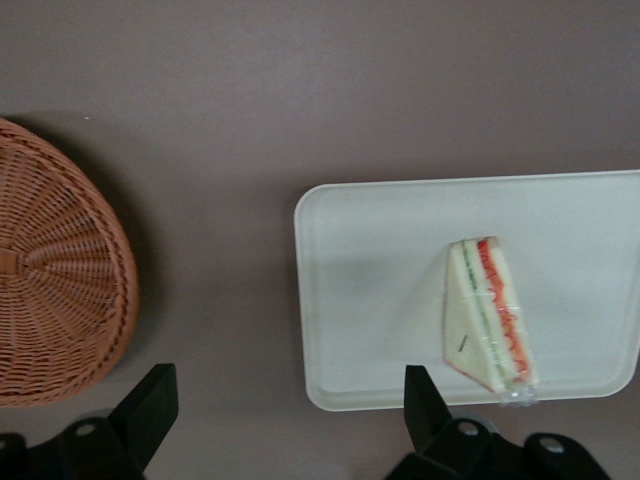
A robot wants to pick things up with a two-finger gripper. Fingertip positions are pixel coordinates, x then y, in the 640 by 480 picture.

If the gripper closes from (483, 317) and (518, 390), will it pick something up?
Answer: No

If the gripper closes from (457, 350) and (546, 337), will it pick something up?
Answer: Yes

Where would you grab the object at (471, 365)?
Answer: [[457, 375], [543, 366]]

